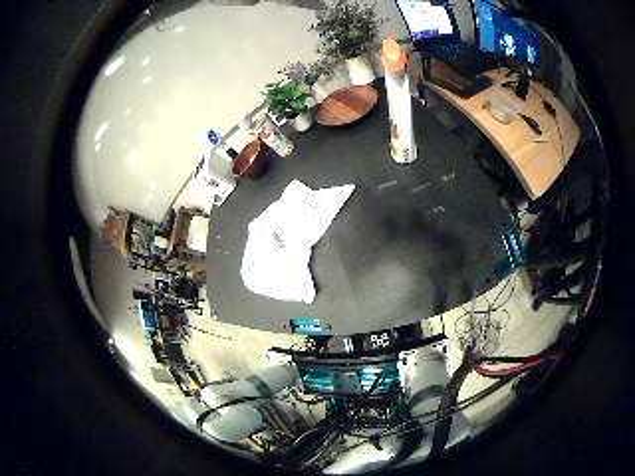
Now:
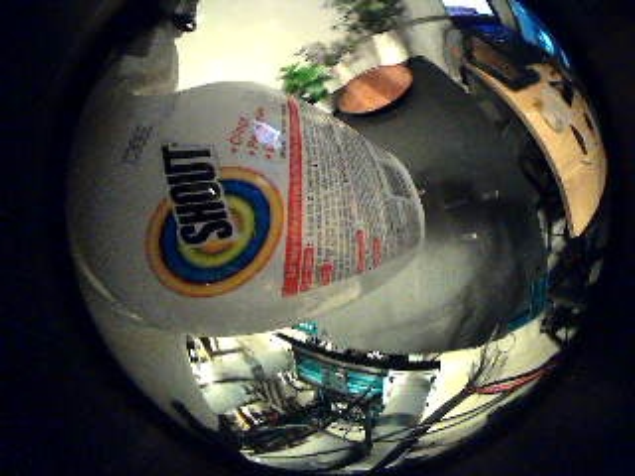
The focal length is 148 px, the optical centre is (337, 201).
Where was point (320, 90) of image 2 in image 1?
[302, 105]
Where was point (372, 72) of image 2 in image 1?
[343, 91]
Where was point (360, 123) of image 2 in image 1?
[336, 135]
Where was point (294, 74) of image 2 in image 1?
[278, 90]
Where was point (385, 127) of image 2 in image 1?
[358, 137]
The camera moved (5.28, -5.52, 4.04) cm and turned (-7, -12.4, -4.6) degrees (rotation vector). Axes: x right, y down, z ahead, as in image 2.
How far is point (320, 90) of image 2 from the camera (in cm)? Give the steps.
Match in image 1: (302, 105)
Lens distortion: too large to triangulate
Depth by eye: about 37.3 cm
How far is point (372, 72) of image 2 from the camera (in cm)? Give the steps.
Match in image 1: (343, 91)
Lens distortion: too large to triangulate
Depth by eye: about 43.1 cm
